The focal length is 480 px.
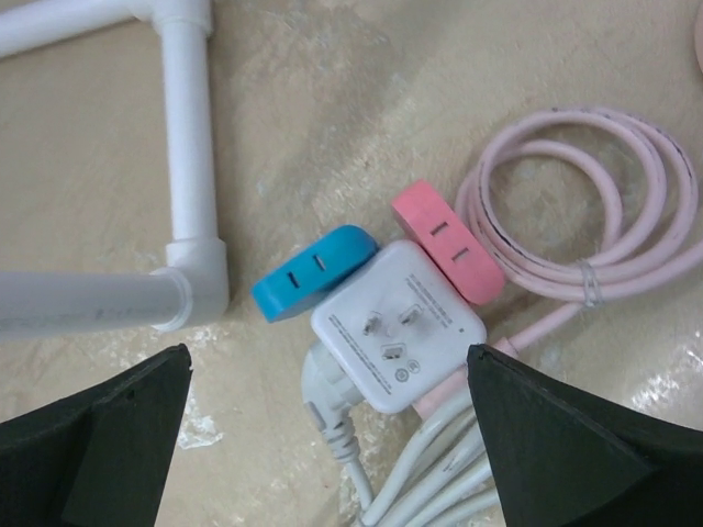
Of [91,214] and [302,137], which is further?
[91,214]

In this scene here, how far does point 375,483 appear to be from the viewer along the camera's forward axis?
0.257 metres

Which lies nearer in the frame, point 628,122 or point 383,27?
point 628,122

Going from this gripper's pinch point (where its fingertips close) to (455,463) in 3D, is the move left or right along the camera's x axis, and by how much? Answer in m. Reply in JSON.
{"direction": "right", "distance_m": 0.049}

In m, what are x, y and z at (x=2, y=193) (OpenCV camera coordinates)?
(-0.259, -0.052, 0.342)

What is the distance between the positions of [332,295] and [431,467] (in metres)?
0.088

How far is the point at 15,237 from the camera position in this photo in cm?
33.6

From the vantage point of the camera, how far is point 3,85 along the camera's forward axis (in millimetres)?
345

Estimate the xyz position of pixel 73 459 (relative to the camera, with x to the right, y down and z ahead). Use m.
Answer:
(-0.048, 0.034, 0.080)

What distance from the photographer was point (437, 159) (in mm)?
253

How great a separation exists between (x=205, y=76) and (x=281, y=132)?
5.5 cm

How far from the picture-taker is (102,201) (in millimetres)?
315

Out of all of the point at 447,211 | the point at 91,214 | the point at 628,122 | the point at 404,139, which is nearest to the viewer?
the point at 447,211

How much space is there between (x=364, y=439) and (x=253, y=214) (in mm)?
143

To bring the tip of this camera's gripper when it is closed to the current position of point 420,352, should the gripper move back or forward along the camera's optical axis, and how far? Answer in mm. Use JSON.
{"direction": "forward", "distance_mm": 43}

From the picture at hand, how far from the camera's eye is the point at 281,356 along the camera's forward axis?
274 mm

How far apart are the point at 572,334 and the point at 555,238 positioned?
0.154 ft

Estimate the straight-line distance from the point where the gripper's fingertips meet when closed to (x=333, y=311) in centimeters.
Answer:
4.9

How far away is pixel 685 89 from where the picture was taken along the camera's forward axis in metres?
0.223

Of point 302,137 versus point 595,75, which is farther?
point 302,137

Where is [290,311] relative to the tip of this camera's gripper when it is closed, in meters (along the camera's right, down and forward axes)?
(-0.020, -0.007, 0.059)

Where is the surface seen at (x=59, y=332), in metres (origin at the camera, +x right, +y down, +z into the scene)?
(-0.109, 0.026, 0.173)

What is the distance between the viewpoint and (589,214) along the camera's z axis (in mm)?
232

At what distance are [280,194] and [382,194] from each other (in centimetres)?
6.1

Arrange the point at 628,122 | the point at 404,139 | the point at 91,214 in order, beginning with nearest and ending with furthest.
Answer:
the point at 628,122, the point at 404,139, the point at 91,214

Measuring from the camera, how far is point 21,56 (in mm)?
341
